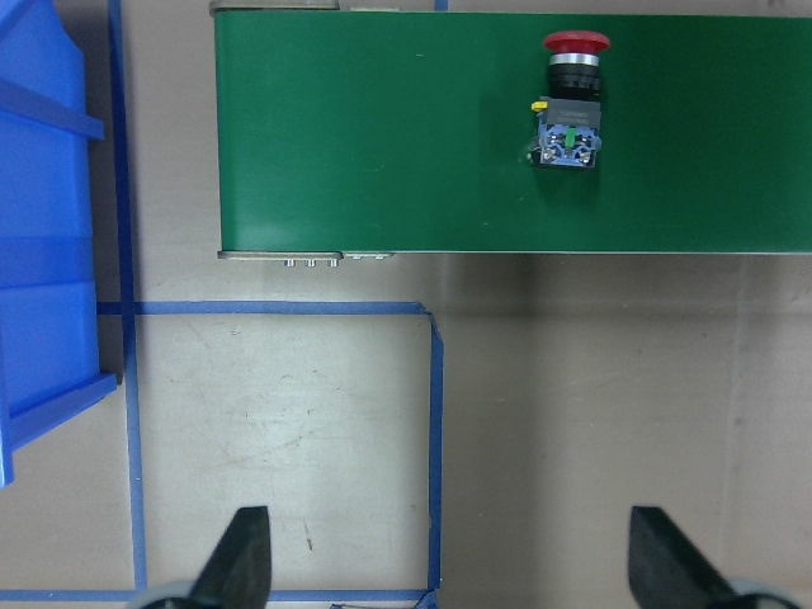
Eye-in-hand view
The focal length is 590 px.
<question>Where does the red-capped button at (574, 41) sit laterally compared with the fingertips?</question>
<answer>Right: 0.088 metres.</answer>
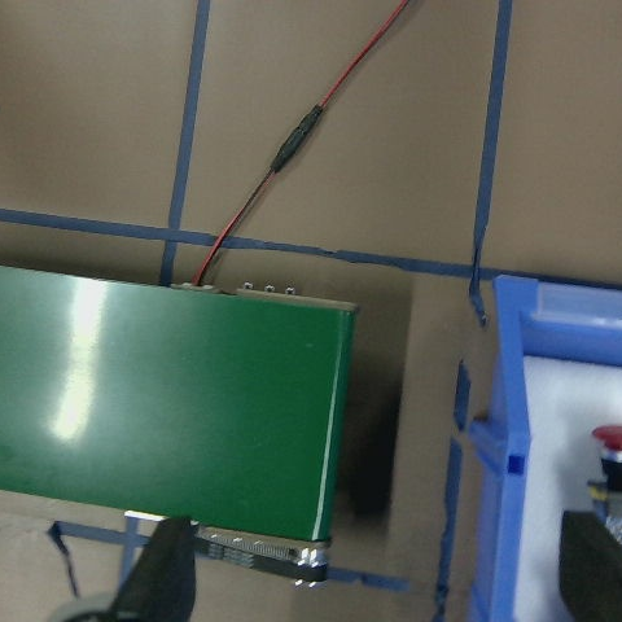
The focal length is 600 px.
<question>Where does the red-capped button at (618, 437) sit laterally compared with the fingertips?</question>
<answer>Right: 0.170 metres.</answer>
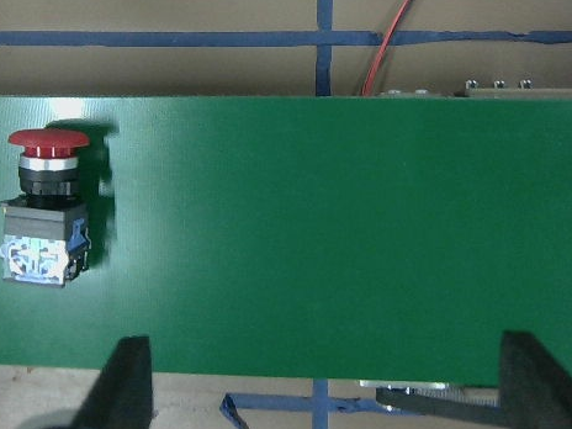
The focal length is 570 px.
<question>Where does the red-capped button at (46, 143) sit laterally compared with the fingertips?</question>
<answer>Left: 0.128 metres.</answer>
